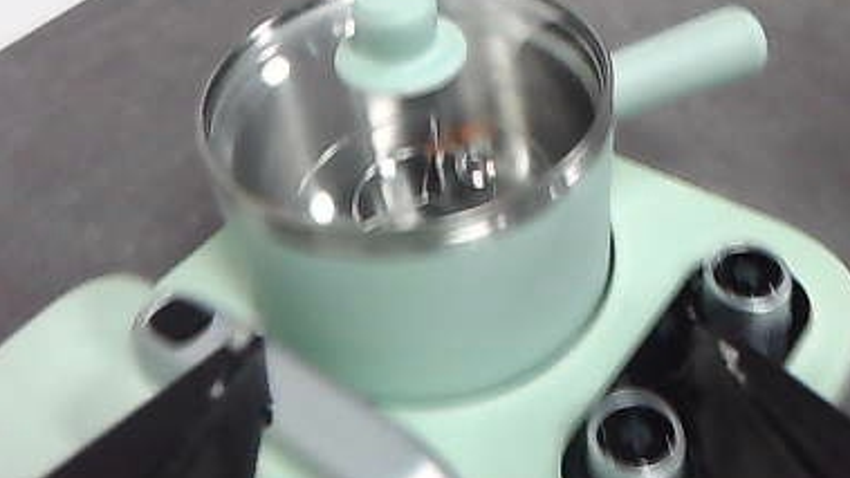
1. How far the fingers are from the mint knob at pixel x=398, y=37 (inches)?
9.7
2. Sideways adjustment for the chrome handle at pixel x=353, y=454 (inches)?
1.5 left
3. Looking down the gripper's axis, how far ahead of the tips is the cooker at pixel x=418, y=328 (inches)?
8.0
4. Which side would I find the cooker at pixel x=418, y=328 on relative to my fingers, left or right?
left
5. does the gripper's pointing line pass within 2 inches of the steamer at pixel x=420, y=274
no
